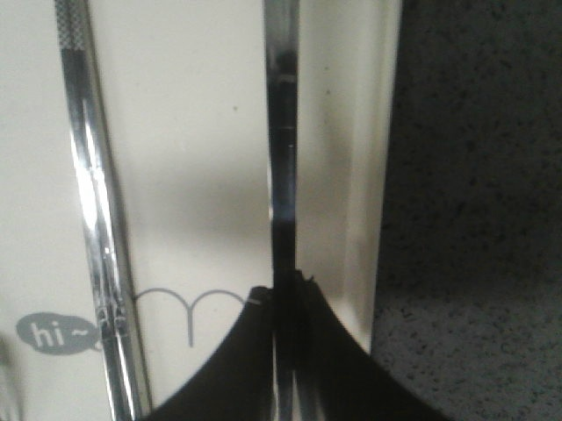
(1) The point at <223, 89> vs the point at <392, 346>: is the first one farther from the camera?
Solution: No
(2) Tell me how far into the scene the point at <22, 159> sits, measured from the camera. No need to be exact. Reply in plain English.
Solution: The distance from the camera to the point at <22, 159> is 14 cm.
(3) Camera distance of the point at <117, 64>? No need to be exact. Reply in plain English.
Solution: The z-distance from the camera to the point at <117, 64> is 13 cm.
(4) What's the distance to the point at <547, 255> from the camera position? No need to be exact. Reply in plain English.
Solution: The distance from the camera to the point at <547, 255> is 14 cm.
